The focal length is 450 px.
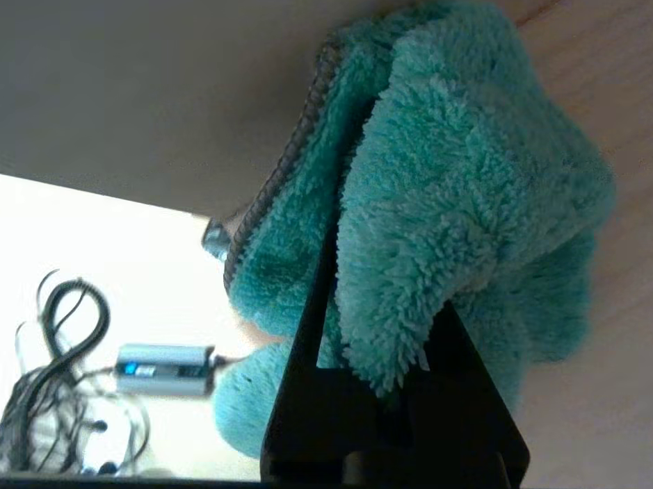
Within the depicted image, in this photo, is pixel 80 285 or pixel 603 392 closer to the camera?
pixel 603 392

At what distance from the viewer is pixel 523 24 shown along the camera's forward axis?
18.8 centimetres

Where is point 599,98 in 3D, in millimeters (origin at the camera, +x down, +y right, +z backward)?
(-59, 109, -180)

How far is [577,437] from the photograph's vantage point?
181 mm

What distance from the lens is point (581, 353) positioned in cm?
18.1

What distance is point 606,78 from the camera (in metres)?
0.180

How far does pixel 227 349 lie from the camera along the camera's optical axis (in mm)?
219

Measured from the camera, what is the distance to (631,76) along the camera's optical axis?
0.178 meters

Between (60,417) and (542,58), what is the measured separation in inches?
11.90

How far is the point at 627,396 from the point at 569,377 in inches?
0.89

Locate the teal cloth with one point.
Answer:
[439, 196]

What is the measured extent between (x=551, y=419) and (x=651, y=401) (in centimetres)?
3.8

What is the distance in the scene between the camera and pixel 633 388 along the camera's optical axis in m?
0.177

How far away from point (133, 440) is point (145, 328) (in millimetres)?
64

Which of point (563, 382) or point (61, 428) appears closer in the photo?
point (563, 382)

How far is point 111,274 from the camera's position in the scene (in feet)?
0.770

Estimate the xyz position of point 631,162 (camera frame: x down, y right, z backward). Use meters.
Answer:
(-0.032, 0.121, -0.178)
